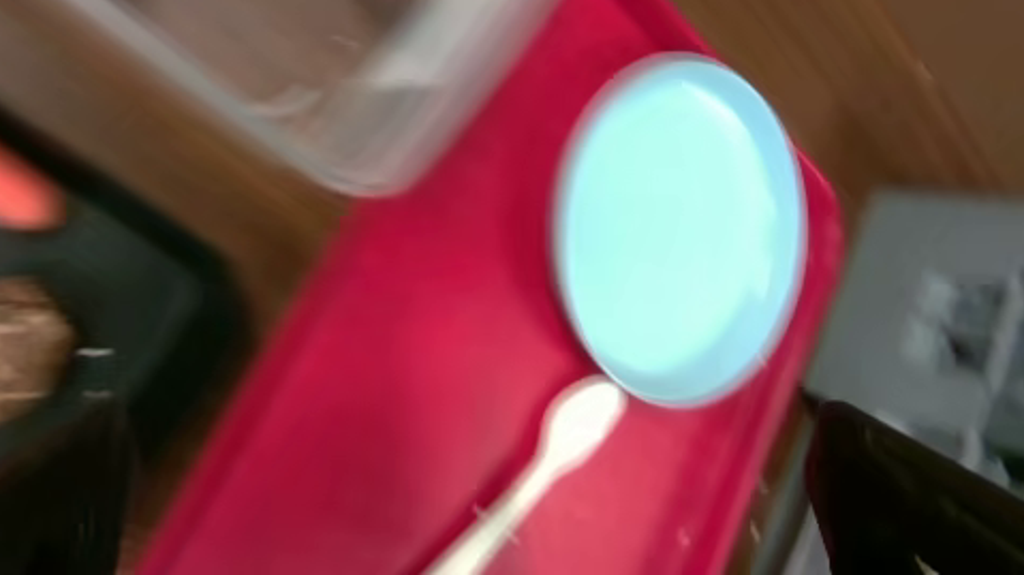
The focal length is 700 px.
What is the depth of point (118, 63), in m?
0.251
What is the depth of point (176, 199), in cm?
26.1
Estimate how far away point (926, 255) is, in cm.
44.9
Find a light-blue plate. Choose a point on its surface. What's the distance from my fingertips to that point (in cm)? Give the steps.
Where the fingertips would meet: pixel (471, 437), depth ≈ 9.5 cm
Light-blue plate: pixel (678, 214), depth ≈ 39.2 cm
Forward = object depth - fingertip depth = 39.2 - 9.5 = 29.7 cm
Right of the fingertips ≈ 11.4 cm
Down from the fingertips ≈ -2.1 cm
Total distance = √(forward² + right² + down²) = √(29.7² + 11.4² + (-2.1)²) = 31.9 cm
